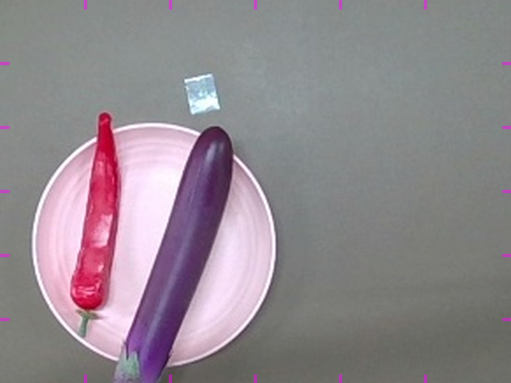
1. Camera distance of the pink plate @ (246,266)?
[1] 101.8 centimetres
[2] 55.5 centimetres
2
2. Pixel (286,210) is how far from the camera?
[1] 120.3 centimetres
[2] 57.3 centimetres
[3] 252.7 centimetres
2
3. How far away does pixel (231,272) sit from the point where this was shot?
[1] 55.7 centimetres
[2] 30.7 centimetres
1
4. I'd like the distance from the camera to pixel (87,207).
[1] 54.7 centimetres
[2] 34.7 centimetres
1
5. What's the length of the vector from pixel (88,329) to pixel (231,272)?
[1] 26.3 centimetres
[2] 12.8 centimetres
2
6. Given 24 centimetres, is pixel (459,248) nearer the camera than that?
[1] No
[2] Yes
1
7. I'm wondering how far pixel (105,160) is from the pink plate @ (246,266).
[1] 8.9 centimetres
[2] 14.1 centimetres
2
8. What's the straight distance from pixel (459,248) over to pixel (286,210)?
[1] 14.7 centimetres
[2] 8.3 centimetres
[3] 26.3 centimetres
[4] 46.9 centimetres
1
